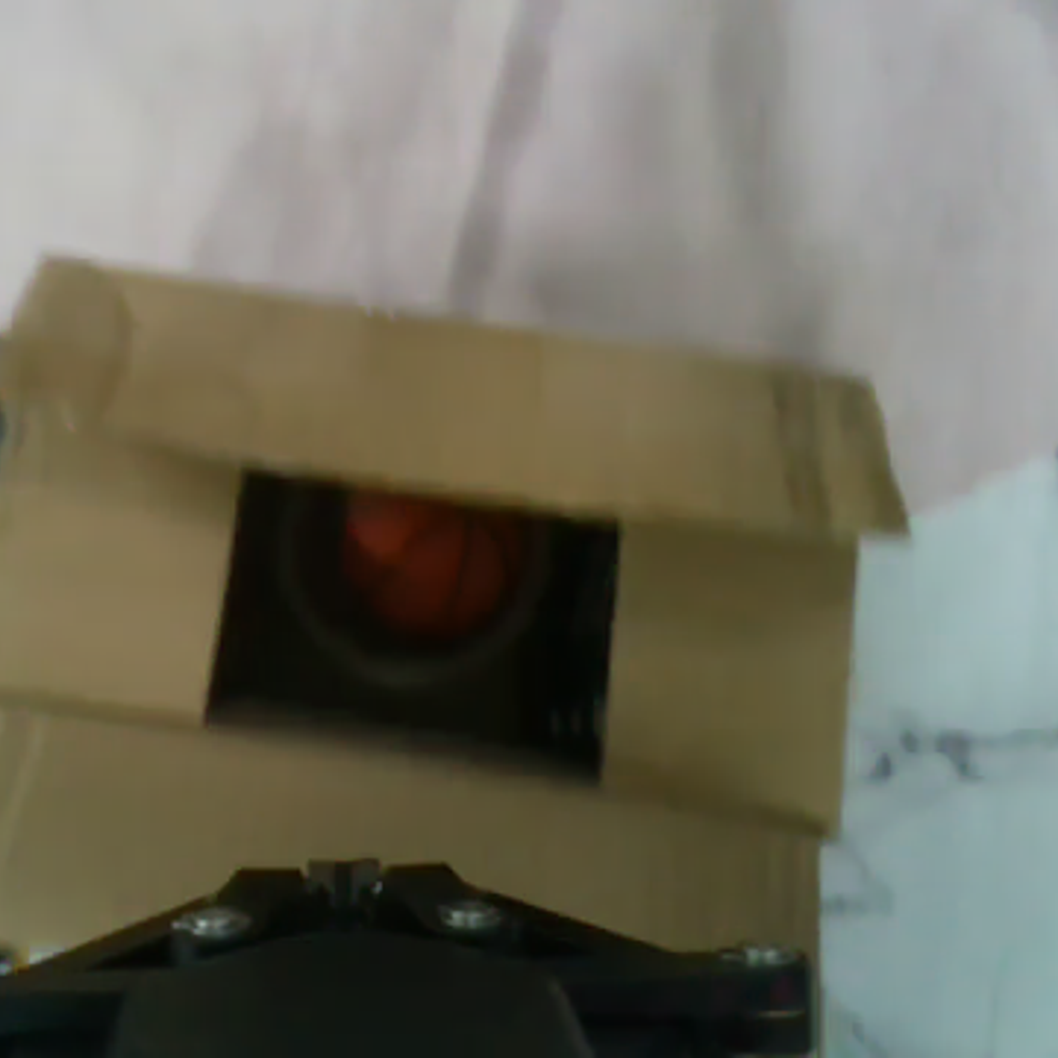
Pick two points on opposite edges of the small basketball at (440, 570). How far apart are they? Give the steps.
Physical size ≈ 5.5 cm
Opposite edges: (342, 556), (517, 581)
Size in pixels = √((517 - 342)² + (581 - 556)²) = 177 px
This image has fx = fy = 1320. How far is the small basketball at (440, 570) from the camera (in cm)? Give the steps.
Distance = focal length · physical size / size in pixels = 1320 · 5.5 / 177 = 41.0 cm
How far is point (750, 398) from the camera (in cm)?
31.1
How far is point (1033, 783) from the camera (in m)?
0.447
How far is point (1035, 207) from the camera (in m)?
0.462
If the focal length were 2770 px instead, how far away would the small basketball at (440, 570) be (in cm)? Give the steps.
Distance = focal length · physical size / size in pixels = 2770 · 5.5 / 177 = 86.1 cm
